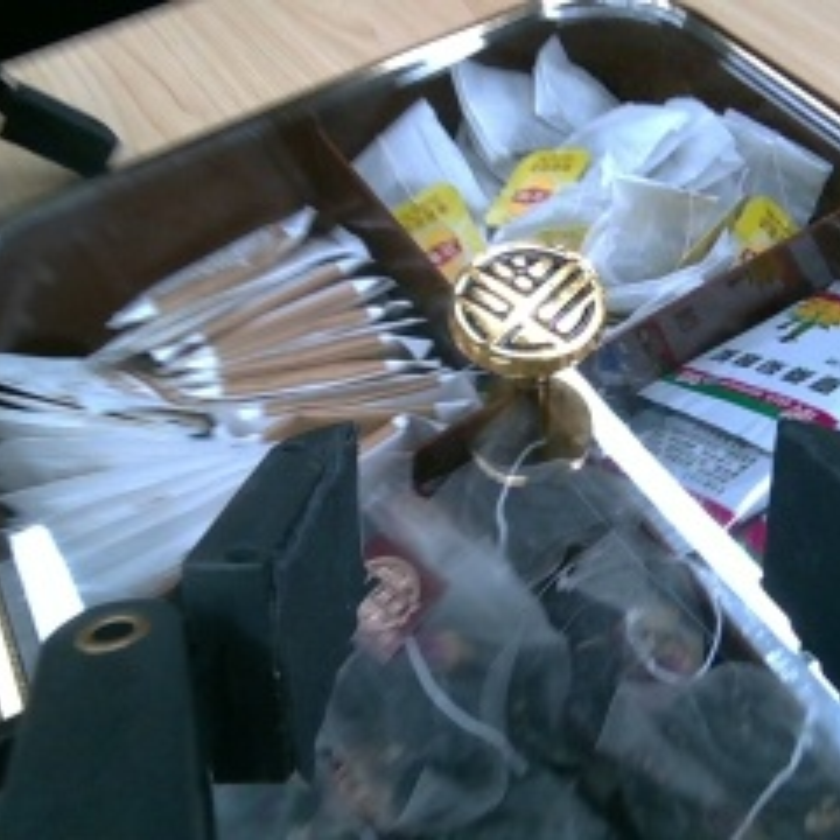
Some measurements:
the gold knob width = 0.031 m.
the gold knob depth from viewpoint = 0.156 m.
